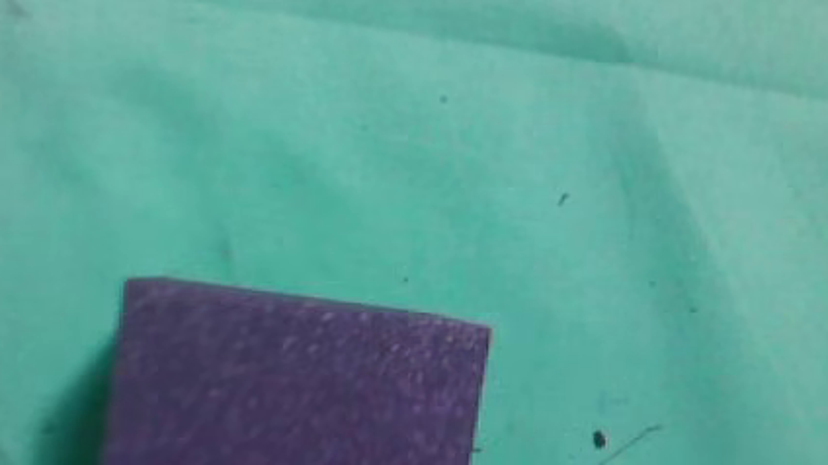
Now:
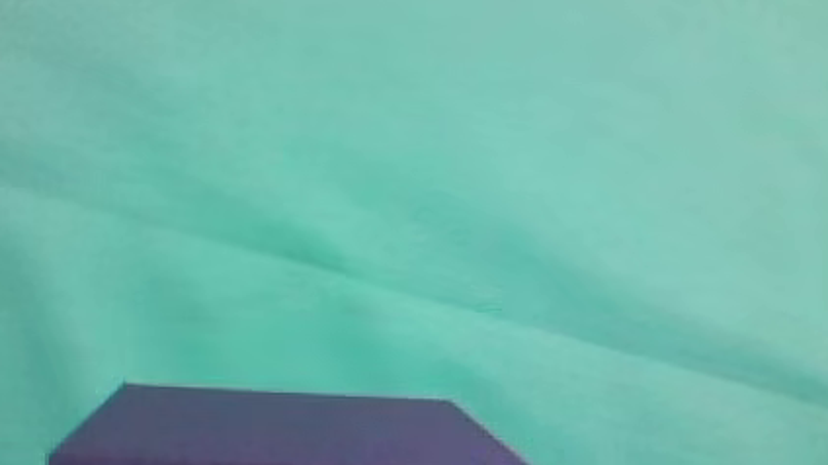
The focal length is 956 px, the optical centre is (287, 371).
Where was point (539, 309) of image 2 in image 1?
out of view
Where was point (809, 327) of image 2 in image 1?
out of view
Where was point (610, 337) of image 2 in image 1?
[322, 13]
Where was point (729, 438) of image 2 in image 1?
[488, 125]
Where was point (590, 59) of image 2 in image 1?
out of view
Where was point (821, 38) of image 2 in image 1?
out of view
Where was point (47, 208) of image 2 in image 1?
out of view
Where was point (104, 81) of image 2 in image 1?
out of view
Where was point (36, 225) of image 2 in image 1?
out of view
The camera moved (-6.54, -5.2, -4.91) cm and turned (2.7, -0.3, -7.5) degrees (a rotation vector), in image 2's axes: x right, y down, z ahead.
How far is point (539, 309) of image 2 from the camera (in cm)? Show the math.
Match in image 1: out of view, so can't triangulate
Depth by eye ≈ 24.4 cm
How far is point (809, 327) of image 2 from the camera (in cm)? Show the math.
Match in image 1: out of view, so can't triangulate
Depth by eye ≈ 24.4 cm
